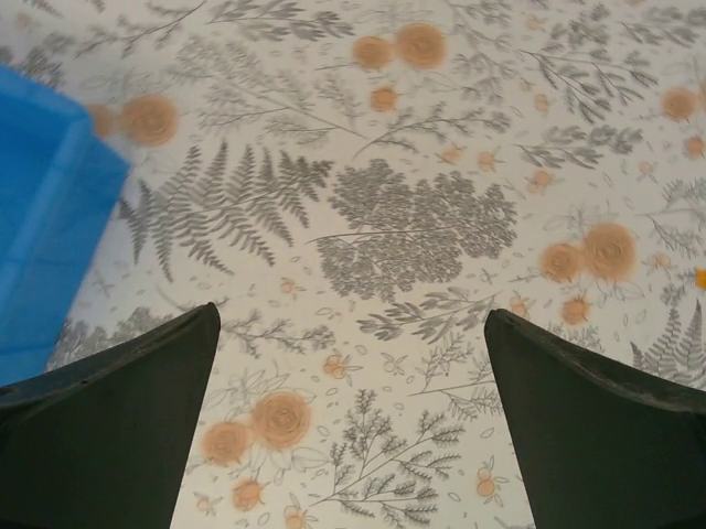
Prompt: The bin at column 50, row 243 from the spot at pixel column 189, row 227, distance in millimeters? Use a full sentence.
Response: A straight line from the bin at column 50, row 243 to the spot at pixel column 189, row 227 would be 88 mm long.

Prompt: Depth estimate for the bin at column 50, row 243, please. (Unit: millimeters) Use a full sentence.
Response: The image puts the bin at column 50, row 243 at a depth of 242 mm.

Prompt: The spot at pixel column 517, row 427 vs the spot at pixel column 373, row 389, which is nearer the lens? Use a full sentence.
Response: Of the two, the spot at pixel column 517, row 427 and the spot at pixel column 373, row 389, the one nearest the camera is the spot at pixel column 517, row 427.

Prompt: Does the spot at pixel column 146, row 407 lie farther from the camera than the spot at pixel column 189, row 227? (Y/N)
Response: N

